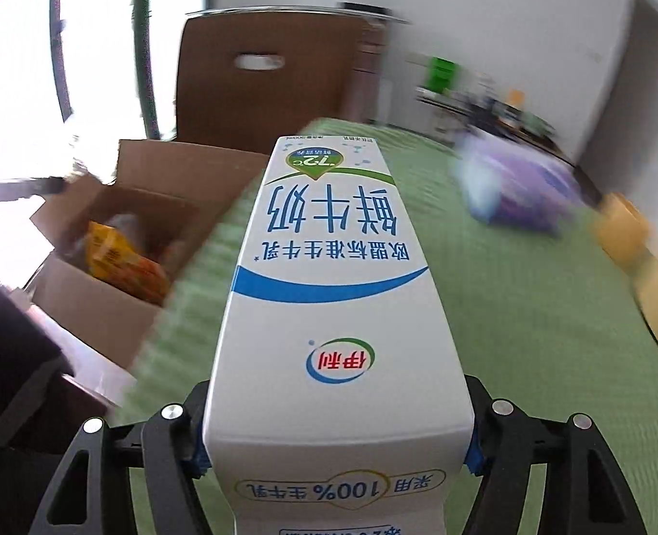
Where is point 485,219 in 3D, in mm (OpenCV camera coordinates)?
(160, -50, 273)

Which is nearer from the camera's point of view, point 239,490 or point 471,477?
point 239,490

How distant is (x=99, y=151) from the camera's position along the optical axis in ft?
4.004

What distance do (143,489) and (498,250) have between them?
32.7cm

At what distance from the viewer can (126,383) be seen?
0.137 m

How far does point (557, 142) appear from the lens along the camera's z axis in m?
1.754

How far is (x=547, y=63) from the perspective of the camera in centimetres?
135.1

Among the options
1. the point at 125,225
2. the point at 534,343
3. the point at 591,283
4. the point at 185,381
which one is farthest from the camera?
the point at 125,225

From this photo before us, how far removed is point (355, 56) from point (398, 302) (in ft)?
1.622

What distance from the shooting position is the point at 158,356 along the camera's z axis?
152 millimetres

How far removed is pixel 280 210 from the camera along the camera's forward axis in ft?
0.419

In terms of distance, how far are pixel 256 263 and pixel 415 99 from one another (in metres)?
2.337

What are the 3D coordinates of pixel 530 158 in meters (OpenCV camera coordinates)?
(0.227, -0.125, 0.263)

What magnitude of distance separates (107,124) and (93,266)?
1564 mm

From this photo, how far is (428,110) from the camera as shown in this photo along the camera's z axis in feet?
6.461

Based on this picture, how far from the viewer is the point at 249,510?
0.210ft

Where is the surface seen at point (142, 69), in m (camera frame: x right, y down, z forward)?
(-1.117, -1.175, 1.209)

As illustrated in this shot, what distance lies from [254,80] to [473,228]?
1.556ft

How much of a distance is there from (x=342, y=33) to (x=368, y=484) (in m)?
0.573

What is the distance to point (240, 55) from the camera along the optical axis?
45.0 centimetres

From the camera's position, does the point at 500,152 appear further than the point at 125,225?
No

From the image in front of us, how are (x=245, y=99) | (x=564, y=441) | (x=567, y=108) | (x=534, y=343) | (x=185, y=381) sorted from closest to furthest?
(x=564, y=441) → (x=185, y=381) → (x=534, y=343) → (x=245, y=99) → (x=567, y=108)

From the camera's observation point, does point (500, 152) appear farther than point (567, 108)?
No
